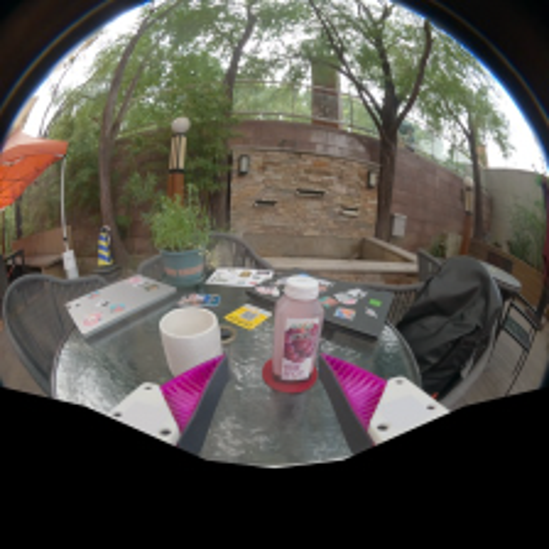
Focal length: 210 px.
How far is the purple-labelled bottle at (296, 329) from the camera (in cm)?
27.2
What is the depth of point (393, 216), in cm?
327.4
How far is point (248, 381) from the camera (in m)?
0.301
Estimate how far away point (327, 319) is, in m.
0.449
